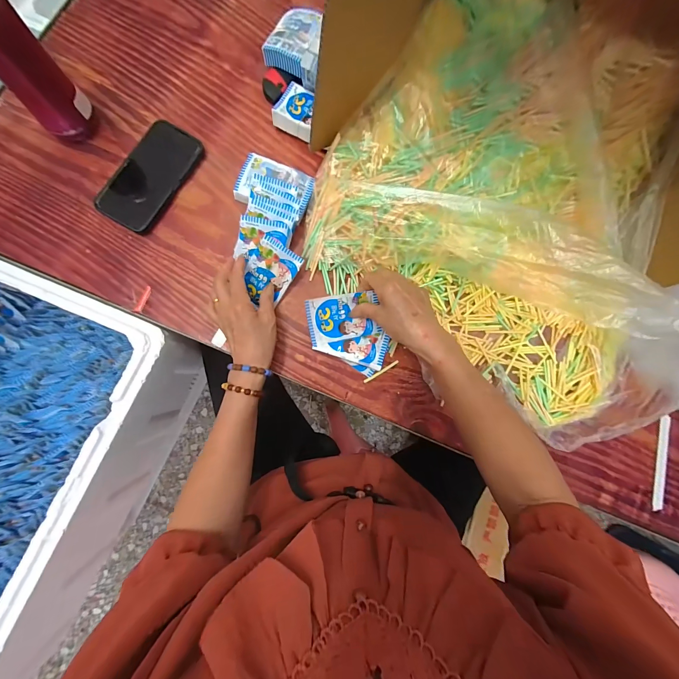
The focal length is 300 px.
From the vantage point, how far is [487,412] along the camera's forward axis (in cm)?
33.1

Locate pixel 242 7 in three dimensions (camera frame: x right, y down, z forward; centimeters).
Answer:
(-16.1, -55.4, 49.6)

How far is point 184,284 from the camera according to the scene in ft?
1.421

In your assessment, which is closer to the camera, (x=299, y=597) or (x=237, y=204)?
(x=299, y=597)

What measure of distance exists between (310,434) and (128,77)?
0.668 metres

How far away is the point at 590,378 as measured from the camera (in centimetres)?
47.5

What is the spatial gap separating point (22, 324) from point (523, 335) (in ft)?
2.646

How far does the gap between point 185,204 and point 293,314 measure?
230 mm

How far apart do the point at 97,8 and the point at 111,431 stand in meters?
0.649

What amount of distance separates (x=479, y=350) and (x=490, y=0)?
0.448 m

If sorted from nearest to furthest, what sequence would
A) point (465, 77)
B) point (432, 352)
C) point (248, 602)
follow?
point (248, 602) → point (432, 352) → point (465, 77)

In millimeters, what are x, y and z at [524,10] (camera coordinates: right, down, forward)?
(225, -399, 361)

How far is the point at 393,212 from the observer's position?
0.407 m

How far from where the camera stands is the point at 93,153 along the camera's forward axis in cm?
43.7

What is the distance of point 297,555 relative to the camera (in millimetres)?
224

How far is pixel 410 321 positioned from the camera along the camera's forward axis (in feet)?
1.177

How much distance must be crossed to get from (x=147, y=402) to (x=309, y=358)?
245 mm

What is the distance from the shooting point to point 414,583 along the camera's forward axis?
0.223 metres

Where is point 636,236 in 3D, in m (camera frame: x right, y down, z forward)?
(0.418, -0.145, 0.419)

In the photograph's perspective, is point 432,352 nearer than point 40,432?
Yes

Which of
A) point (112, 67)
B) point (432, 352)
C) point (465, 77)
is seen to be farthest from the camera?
point (112, 67)

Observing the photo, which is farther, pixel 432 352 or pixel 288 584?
pixel 432 352

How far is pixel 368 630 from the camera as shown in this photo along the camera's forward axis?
19.6cm
